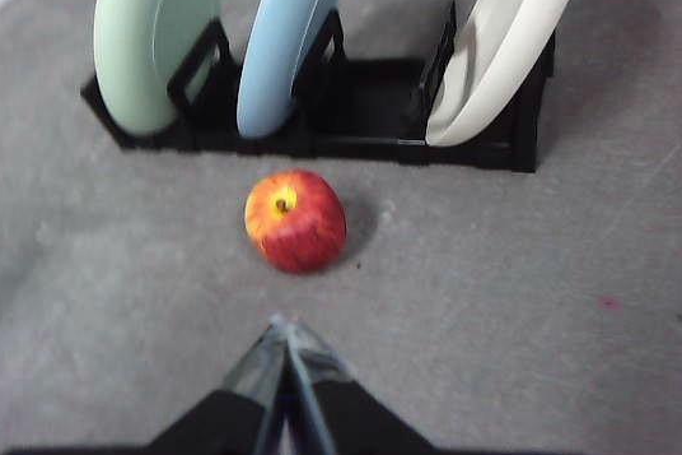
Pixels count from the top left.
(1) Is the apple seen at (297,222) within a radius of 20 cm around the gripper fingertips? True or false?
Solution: False
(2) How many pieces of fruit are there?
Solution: There is one piece of fruit.
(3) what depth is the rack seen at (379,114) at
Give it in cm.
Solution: Approximately 50.4 cm
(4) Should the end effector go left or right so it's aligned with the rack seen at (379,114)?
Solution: Right
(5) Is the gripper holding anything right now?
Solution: No, its jaws are empty.
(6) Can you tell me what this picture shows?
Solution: A gripper points toward a red and yellow apple on a grey surface, with a black rack holding green, blue and cream-coloured dishes behind it.
